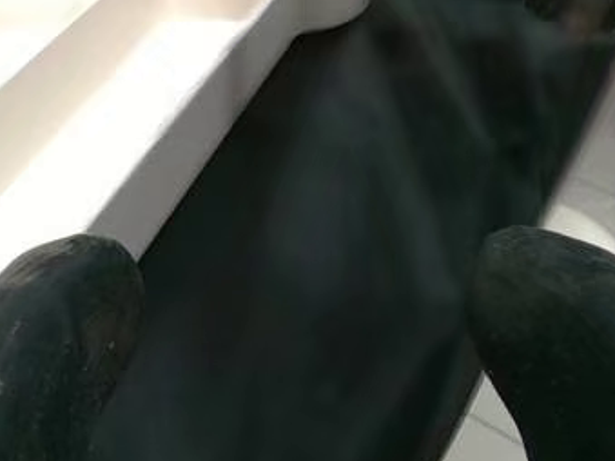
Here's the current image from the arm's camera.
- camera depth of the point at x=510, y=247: 93 millimeters
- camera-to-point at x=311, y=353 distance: 189 millimeters
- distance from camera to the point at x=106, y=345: 85 millimeters
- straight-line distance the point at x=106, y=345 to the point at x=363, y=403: 110 millimeters
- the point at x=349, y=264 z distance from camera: 207 millimeters
